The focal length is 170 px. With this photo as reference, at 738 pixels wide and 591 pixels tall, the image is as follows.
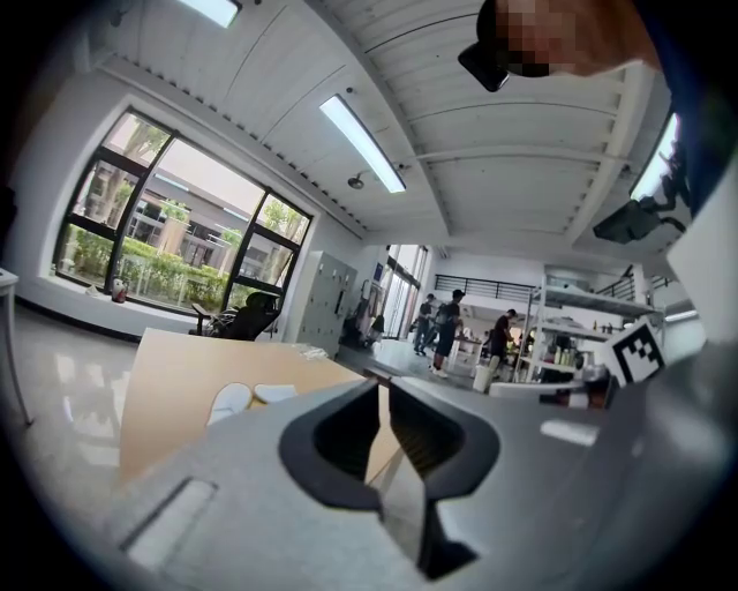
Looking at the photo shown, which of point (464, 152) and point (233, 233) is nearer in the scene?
point (464, 152)

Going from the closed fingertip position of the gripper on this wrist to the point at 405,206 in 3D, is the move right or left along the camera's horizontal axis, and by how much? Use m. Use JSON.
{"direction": "right", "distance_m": 0.427}

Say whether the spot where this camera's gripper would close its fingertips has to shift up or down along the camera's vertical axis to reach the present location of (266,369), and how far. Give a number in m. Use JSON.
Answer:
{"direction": "down", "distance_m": 0.285}

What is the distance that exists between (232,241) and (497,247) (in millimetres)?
3817

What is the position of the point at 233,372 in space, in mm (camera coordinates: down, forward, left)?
(305, 512, 544)

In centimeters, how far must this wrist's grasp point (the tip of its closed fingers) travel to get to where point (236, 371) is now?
73.5

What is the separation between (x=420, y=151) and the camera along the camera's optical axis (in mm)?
1400

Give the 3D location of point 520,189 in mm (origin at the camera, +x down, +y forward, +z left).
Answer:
(-1133, 1414, -1590)

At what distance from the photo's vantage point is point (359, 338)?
11.338 ft

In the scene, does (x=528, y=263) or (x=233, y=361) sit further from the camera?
(x=528, y=263)

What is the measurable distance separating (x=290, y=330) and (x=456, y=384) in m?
2.693

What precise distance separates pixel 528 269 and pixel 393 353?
367.3 centimetres

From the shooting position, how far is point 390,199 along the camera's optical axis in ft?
7.816

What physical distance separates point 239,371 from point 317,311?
1994mm

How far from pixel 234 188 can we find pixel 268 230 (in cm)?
77.7

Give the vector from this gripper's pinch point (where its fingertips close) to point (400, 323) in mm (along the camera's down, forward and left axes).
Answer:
(796, 4450, -636)

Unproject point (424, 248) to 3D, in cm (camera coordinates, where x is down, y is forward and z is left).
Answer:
(-112.2, 430.5, -124.4)

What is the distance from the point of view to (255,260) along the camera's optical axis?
2257mm

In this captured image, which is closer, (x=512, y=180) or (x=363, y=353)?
(x=512, y=180)

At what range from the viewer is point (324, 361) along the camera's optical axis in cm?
98.3

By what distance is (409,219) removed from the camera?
9.200 feet

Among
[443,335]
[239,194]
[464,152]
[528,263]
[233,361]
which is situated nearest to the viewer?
[233,361]

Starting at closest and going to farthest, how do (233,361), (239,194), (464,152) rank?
(233,361) → (464,152) → (239,194)

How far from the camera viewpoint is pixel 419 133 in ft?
4.070

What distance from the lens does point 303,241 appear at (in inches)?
109.52

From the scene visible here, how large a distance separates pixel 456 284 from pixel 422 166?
123.09 inches

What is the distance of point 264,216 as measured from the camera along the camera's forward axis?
2224mm
